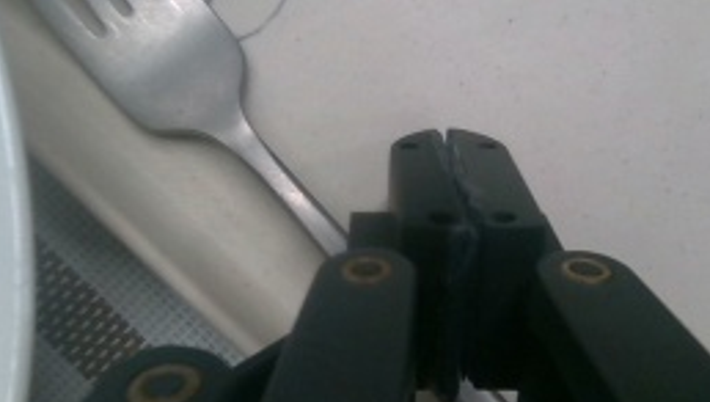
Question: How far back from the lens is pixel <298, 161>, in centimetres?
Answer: Estimated at 11 centimetres.

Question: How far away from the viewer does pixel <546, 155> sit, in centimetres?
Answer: Its depth is about 11 centimetres.

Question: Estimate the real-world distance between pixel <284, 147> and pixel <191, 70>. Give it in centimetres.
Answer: roughly 2 centimetres

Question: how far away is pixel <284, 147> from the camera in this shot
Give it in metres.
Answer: 0.11 metres, roughly.

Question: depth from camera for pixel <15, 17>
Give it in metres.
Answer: The camera is 0.11 metres from pixel <15, 17>.

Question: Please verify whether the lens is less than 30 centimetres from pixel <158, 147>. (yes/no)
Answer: Yes

